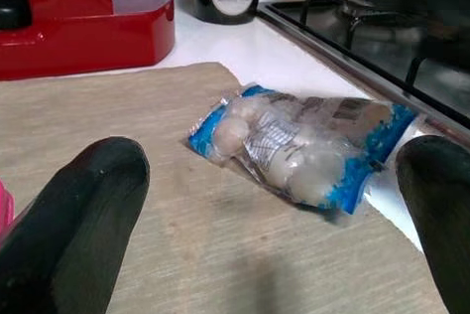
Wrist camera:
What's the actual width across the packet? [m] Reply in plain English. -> Side to side, the width of the packet is about 0.127 meters.
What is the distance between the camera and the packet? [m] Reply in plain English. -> The packet lies at roughly 0.239 meters from the camera.
